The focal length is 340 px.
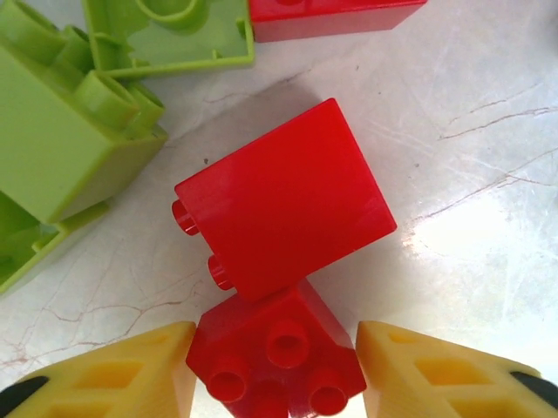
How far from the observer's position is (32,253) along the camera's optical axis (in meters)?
0.071

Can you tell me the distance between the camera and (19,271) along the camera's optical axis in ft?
0.225

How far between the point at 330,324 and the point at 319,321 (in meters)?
0.010

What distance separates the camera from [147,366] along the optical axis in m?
0.066

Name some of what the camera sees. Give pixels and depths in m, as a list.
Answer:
- small red lego (275, 383): 0.077 m
- larger red lego (283, 209): 0.074 m

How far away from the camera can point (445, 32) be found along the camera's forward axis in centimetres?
7.8

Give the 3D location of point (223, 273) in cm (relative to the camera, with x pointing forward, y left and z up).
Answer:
(7.9, 1.2, -1.5)

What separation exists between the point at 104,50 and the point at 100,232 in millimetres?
46

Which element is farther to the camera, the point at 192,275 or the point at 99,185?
the point at 192,275

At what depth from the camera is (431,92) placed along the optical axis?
0.267ft

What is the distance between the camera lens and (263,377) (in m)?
0.077

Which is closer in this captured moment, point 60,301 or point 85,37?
point 85,37

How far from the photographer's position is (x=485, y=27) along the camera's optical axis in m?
0.078

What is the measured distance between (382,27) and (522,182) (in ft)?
0.175

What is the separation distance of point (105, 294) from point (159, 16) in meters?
0.072

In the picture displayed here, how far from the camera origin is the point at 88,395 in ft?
0.187

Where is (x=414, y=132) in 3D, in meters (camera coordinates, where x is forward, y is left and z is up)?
(0.084, -0.035, 0.019)
